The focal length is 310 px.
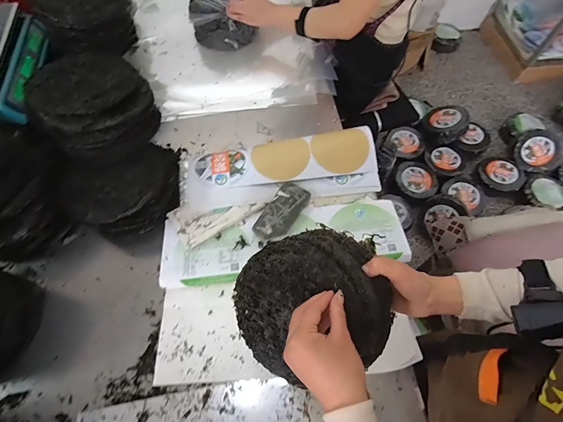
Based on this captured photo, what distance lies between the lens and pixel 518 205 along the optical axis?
1456 mm

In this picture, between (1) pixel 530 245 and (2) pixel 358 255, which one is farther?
(1) pixel 530 245

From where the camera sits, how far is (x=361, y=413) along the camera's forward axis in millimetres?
290

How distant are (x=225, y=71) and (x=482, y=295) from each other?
0.952 meters

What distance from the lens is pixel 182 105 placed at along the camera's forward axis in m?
0.861

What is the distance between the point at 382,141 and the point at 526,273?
1.144 metres

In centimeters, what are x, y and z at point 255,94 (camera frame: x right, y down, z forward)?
(-7.2, -32.9, 88.6)

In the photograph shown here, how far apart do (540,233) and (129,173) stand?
1051 millimetres

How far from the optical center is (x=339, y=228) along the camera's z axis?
667 mm

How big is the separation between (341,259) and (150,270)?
1.451ft

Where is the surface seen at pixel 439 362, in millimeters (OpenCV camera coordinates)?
(267, 256, 529)

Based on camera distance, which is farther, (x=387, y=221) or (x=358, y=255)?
(x=387, y=221)

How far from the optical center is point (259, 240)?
65.3 cm

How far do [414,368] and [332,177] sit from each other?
0.413 metres

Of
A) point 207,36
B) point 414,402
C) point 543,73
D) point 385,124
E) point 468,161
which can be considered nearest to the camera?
point 414,402

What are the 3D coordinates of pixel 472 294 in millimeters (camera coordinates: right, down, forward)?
(233, 102, 383)

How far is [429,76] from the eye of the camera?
6.493ft

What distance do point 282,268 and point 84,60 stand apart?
0.609 m

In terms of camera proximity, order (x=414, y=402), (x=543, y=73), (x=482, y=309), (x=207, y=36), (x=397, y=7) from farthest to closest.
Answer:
(x=543, y=73)
(x=207, y=36)
(x=397, y=7)
(x=414, y=402)
(x=482, y=309)

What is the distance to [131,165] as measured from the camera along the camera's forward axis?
63.4 centimetres

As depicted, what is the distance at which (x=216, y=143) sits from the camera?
804 mm

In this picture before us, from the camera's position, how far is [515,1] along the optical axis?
2035mm

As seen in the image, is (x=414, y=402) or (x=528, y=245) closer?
(x=414, y=402)
